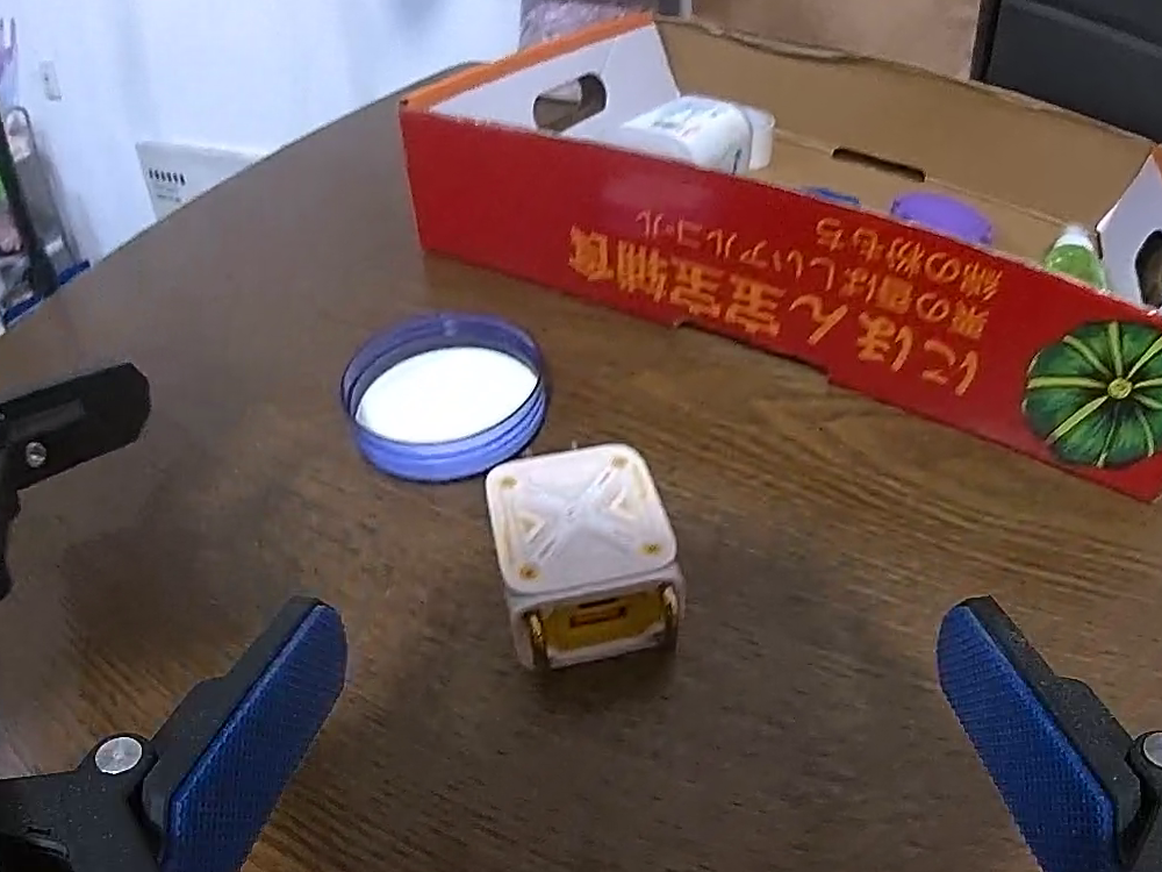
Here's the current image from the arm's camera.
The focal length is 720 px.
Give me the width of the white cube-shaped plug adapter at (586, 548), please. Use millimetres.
Around 38 millimetres, I'd say.
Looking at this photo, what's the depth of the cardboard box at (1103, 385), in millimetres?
It's about 187 millimetres away.
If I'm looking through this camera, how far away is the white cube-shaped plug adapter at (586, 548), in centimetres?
The white cube-shaped plug adapter at (586, 548) sits about 15.2 centimetres away.
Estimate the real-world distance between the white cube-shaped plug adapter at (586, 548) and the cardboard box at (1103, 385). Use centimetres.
It's about 16.2 centimetres.
